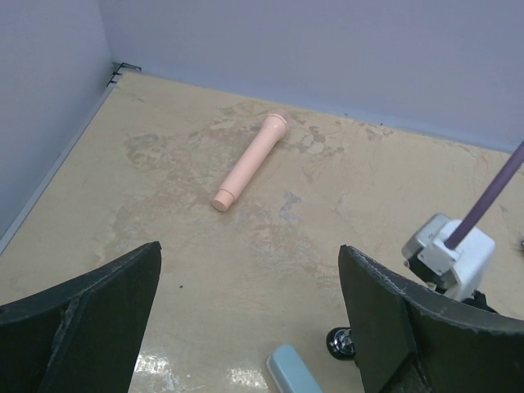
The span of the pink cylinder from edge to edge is 3.3 cm.
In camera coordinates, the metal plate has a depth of 38.0 cm.
